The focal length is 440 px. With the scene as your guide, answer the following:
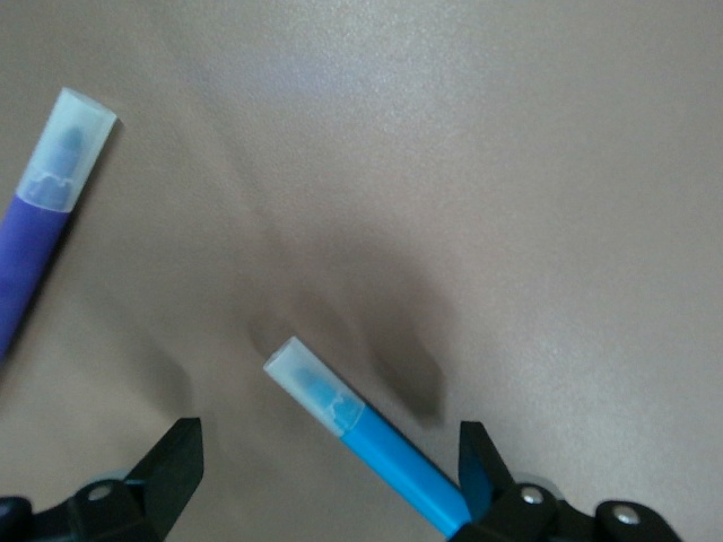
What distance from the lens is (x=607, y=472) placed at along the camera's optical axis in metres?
0.17

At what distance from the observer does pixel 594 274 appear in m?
0.15

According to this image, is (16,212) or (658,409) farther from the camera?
(658,409)

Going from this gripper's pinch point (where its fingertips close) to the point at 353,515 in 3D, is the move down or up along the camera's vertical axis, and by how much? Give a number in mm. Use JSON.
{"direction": "down", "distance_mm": 35}

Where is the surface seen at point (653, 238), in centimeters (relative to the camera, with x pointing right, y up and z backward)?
(10.0, 1.2, -15.0)

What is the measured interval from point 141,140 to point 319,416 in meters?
0.11

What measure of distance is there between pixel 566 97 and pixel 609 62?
0.02 metres

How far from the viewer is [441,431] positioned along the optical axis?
0.16 m

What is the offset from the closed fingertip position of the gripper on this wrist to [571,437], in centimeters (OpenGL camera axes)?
(8.9, -0.3, -0.1)

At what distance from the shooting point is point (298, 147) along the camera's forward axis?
144 mm

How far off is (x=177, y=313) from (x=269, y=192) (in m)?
0.05

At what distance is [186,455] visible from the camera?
138 mm

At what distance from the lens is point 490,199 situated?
0.15 metres

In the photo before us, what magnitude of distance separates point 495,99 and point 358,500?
0.505 feet

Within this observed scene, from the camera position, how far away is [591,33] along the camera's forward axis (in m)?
0.14

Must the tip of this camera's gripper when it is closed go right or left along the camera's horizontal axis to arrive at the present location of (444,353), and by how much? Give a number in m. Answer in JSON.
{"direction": "right", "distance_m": 0.040}

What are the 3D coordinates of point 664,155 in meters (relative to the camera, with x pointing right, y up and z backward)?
(0.101, 0.039, -0.145)

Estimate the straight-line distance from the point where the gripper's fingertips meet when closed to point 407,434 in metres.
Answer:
0.03

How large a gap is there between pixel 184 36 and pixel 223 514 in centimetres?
17.2

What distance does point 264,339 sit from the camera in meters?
0.16

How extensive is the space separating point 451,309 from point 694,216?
0.293ft

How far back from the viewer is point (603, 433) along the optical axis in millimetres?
164

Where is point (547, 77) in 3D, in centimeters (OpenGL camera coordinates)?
(5.9, 6.3, -14.0)

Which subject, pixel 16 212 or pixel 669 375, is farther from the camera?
pixel 669 375
